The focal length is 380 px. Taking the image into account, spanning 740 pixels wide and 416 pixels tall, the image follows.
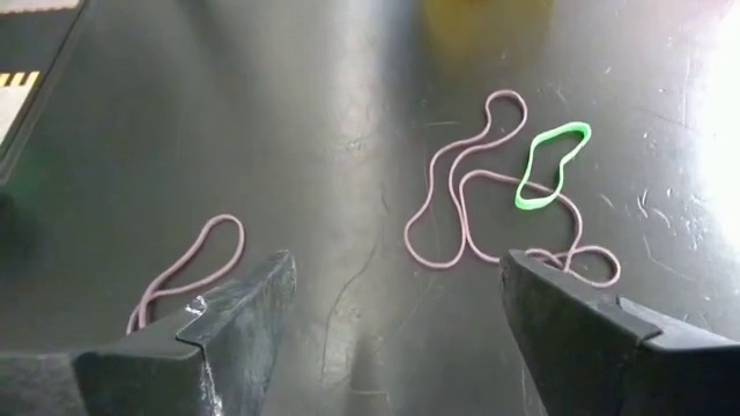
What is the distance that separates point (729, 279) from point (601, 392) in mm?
204

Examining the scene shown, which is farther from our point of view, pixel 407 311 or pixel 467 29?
pixel 467 29

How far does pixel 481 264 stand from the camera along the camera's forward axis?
216mm

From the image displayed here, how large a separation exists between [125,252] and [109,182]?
2.38 inches

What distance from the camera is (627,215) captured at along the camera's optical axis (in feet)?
0.730

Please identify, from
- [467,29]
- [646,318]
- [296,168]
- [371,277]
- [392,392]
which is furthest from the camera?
[467,29]

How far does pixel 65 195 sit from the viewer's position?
261 millimetres

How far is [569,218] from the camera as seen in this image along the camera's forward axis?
22.4 centimetres

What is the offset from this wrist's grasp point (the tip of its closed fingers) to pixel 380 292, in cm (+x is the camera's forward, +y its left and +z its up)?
(10.4, 0.3, -3.0)

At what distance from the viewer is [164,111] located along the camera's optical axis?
0.951 ft

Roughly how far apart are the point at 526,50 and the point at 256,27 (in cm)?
22.8

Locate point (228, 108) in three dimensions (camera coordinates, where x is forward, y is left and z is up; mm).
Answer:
(286, 107, 75)

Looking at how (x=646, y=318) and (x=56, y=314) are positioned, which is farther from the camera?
(x=56, y=314)

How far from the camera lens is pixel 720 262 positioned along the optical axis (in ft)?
0.677

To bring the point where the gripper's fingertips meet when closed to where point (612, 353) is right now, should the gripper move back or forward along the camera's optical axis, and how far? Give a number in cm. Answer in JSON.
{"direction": "back", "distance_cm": 4.4}

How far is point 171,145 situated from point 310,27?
152 millimetres

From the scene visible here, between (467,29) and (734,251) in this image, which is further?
(467,29)

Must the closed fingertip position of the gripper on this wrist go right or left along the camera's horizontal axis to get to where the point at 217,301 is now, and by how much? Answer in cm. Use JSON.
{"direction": "left", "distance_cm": 4.0}

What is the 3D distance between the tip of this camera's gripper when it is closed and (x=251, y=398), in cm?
5.2

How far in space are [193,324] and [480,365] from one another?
0.551ft

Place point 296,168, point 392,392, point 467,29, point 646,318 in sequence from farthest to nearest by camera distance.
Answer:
point 467,29 → point 296,168 → point 392,392 → point 646,318

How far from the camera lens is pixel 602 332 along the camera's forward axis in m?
0.067

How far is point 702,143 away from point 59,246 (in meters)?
0.423

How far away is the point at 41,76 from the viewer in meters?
0.320

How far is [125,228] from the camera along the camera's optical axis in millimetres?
245

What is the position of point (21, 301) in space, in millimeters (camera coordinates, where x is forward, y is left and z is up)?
(227, 212, -58)

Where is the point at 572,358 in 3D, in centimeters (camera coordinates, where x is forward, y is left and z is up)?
(7.6, -4.2, -3.1)
